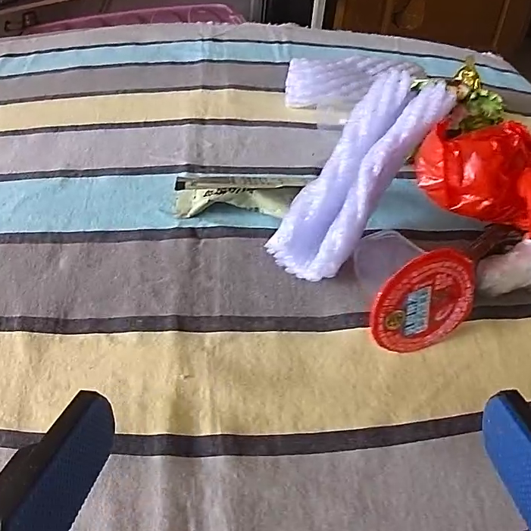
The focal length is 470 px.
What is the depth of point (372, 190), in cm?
19.4
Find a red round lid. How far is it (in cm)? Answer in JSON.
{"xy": [418, 307], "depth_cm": 17.1}
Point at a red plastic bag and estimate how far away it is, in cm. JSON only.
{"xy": [494, 174], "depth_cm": 17.9}
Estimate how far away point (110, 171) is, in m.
0.24
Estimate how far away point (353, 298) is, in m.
0.20
